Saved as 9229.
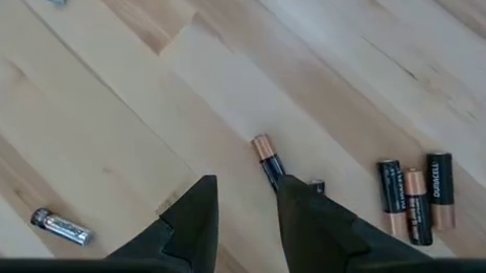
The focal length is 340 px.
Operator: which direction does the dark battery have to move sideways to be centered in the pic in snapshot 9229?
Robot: left
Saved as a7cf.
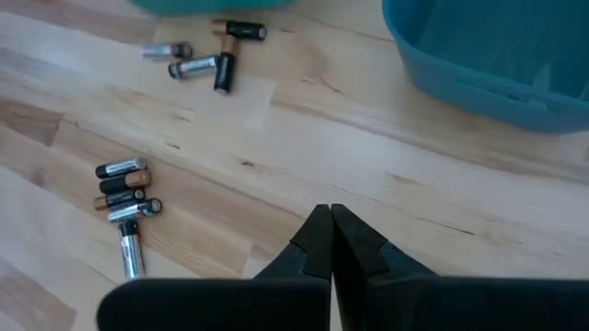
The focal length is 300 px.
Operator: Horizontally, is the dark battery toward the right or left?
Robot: left
